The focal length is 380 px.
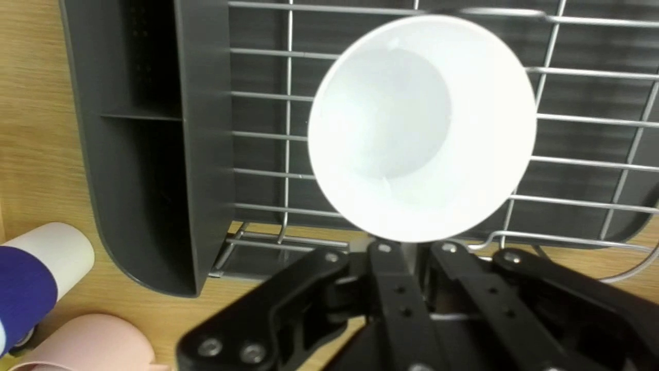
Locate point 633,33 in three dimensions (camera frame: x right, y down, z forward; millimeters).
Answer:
(205, -104, 255)

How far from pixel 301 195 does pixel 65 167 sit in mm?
249

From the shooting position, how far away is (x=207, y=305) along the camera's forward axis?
1.383 feet

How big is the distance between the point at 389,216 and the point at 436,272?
30mm

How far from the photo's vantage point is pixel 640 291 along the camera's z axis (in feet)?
1.185

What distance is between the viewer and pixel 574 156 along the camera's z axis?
0.285 metres

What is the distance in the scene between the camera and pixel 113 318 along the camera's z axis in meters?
0.429

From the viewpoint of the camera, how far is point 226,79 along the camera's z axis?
10.59 inches

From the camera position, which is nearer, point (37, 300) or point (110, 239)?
point (110, 239)

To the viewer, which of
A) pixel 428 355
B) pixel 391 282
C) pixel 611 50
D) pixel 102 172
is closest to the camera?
pixel 428 355

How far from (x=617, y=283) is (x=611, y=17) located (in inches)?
9.67

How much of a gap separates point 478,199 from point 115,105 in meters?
0.196

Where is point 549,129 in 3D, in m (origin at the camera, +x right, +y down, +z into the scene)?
(0.164, -0.043, 0.281)

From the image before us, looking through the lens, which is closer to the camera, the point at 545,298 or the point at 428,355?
the point at 428,355

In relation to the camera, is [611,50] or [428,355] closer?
[428,355]

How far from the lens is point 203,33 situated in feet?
0.678

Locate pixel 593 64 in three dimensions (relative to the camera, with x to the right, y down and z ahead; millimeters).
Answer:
(184, -86, 263)

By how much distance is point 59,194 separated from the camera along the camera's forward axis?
1.276 feet

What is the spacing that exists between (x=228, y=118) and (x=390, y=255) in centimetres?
19.8

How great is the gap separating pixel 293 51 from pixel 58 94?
0.239 m

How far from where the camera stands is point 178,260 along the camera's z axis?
9.82 inches

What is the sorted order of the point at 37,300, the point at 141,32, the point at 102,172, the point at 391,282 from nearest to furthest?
the point at 391,282, the point at 102,172, the point at 141,32, the point at 37,300

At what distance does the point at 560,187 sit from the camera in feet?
0.968
